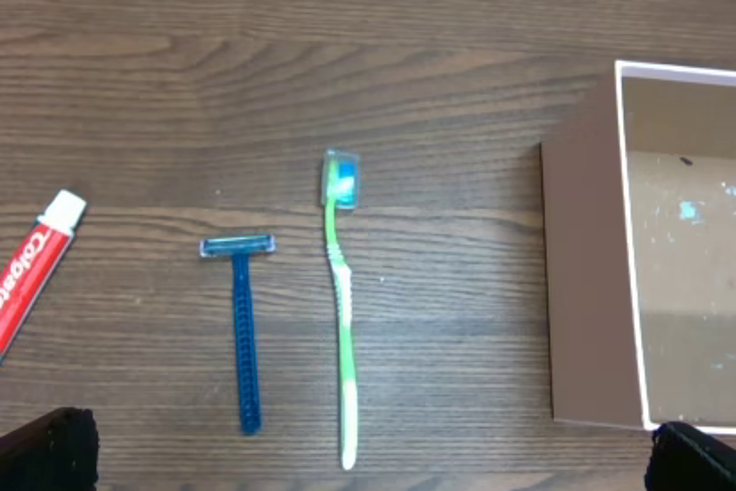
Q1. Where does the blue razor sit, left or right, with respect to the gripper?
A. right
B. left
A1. B

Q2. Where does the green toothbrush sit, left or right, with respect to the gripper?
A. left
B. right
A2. A

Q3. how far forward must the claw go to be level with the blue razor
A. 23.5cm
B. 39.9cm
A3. A

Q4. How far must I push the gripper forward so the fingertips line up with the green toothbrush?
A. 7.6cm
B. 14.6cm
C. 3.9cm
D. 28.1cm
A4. D

